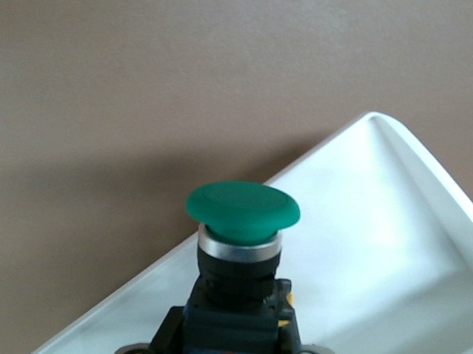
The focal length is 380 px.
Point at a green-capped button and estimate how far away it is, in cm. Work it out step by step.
Position in the image: (244, 212)
Edge pixels: (189, 213), (299, 213)
Size in the image = 299 - 189 = 110 px
Actual size ≈ 3.7 cm
Distance = focal length * actual size / size in the image = 380 * 3.7 / 110 = 12.8 cm
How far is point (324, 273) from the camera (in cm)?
27.3
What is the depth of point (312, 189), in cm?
24.5
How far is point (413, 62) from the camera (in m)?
0.256
